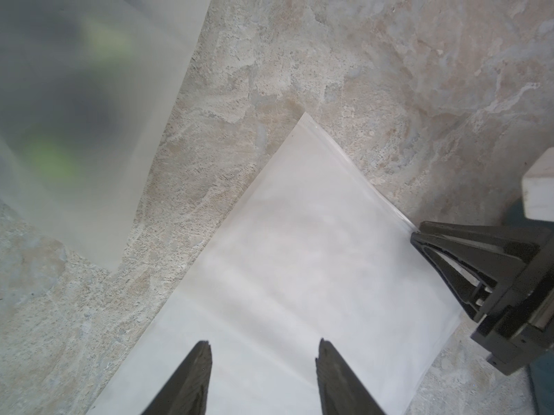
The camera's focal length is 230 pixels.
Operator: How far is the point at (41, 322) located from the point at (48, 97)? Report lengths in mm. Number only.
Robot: 150
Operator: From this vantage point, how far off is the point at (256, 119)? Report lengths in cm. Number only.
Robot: 20.2
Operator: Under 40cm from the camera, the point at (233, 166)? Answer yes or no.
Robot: yes
